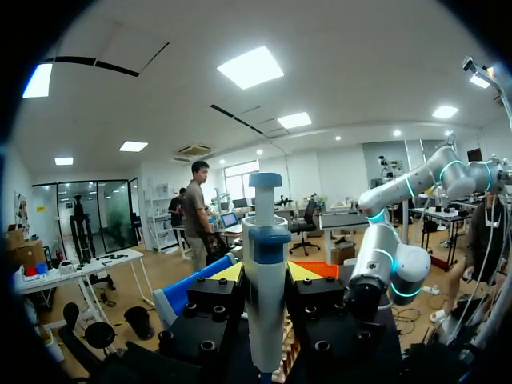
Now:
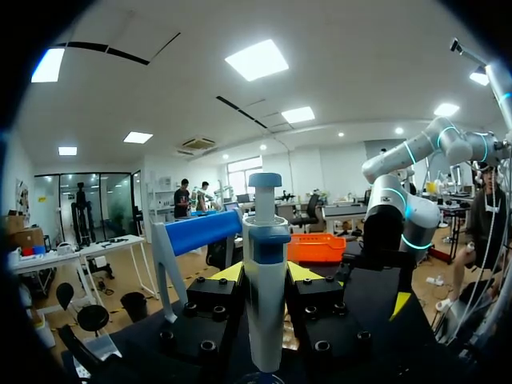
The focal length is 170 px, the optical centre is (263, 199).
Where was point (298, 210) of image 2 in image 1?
[295, 215]
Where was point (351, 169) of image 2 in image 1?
[349, 172]
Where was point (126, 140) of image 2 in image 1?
[121, 149]
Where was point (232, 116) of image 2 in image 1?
[227, 123]
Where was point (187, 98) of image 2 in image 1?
[181, 108]
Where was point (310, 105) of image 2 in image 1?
[306, 110]
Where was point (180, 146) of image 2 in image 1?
[176, 153]
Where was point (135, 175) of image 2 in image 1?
[132, 182]
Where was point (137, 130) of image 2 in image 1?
[132, 140]
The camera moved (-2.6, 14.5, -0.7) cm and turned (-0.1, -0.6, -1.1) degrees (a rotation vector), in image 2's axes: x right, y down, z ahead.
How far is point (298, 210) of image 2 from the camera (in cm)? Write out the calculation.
Match in image 1: (295, 215)
Lens distortion: small
With the camera's turn undone = (295, 215) rotated by (0.1, 0.6, 1.1) degrees = (297, 215)
Parallax in y = 215 − 210 = 5 px, too small to triangulate
Estimated depth ≈ 430.0 cm
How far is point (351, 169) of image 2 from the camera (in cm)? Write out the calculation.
Match in image 1: (349, 172)
Lens distortion: too large to triangulate
Estimated depth ≈ 485.1 cm
